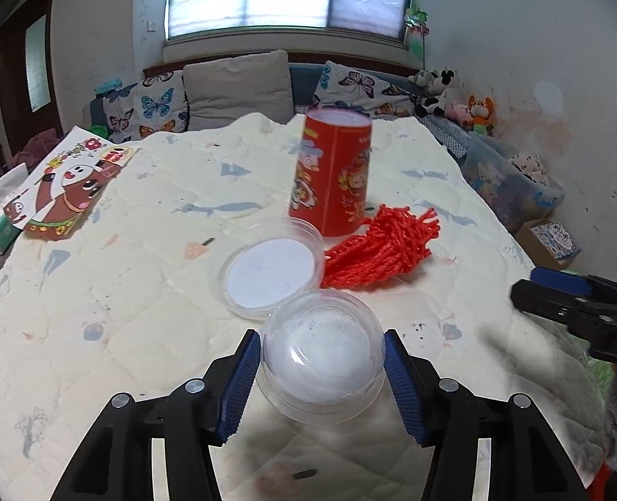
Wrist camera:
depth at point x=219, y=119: 128.2 cm.
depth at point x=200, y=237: 25.3 cm.
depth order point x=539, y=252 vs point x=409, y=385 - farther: Point x=539, y=252.
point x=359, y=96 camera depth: 129.9 cm.
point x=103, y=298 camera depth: 19.4 cm.
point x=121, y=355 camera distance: 15.9 cm.
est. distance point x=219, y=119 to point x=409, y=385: 152.4 cm.
